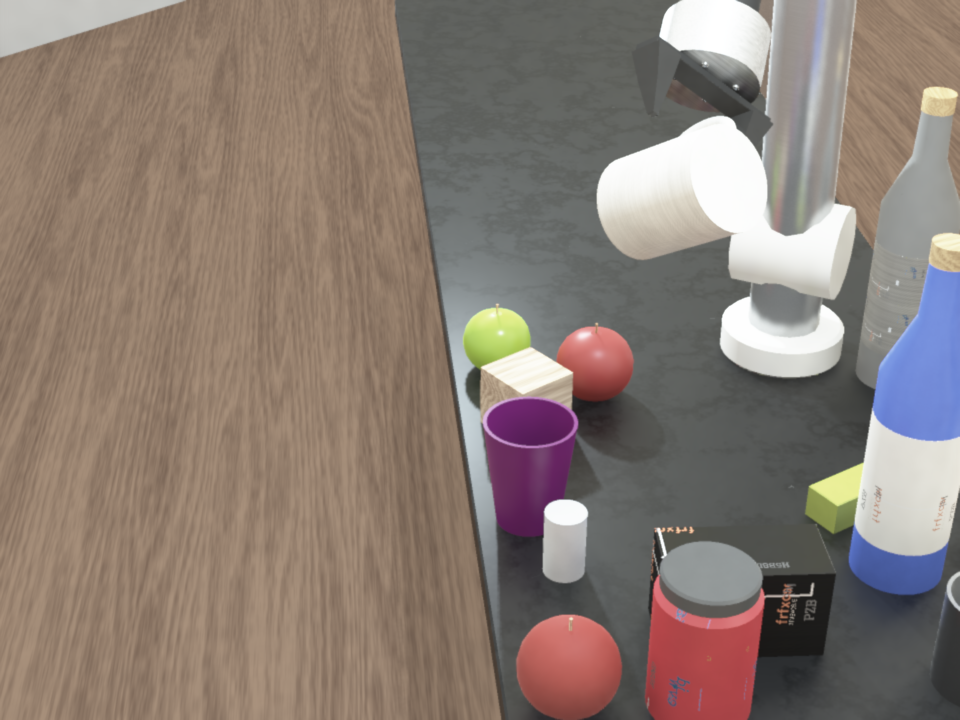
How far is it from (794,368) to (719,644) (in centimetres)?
53.7

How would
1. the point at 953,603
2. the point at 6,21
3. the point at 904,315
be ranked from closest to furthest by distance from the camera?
the point at 953,603 < the point at 904,315 < the point at 6,21

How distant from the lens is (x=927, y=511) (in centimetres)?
120.6

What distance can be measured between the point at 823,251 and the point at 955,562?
340mm

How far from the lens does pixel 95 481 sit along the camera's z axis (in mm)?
2525

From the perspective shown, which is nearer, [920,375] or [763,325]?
[920,375]

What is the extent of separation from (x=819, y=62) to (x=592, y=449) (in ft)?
1.341

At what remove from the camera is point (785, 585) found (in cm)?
114.6

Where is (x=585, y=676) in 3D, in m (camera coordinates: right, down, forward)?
(0.075, 0.224, 1.082)

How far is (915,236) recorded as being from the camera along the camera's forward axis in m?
1.433

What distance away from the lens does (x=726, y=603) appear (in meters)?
1.040

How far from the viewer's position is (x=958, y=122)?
3933 millimetres

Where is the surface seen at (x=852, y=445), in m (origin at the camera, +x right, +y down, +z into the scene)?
(0.351, 0.081, 1.438)

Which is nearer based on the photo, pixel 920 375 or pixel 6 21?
pixel 920 375

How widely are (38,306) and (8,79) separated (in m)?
1.362

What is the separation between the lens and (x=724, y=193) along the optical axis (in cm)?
107.2

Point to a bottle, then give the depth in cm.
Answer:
(914, 442), 117.6 cm

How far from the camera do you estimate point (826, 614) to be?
1.162 meters
